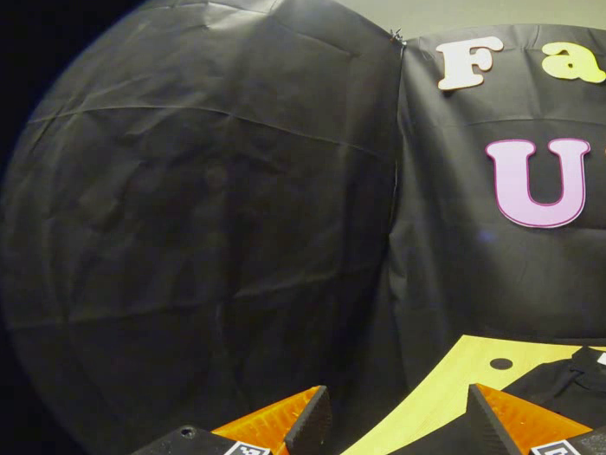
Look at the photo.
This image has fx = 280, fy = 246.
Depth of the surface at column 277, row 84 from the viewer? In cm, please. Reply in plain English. I'd say 55 centimeters.
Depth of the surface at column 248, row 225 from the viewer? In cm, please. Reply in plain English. I'd say 50 centimeters.
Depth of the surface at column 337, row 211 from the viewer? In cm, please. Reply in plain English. I'd say 65 centimeters.
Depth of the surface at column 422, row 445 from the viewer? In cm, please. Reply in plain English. I'd say 23 centimeters.
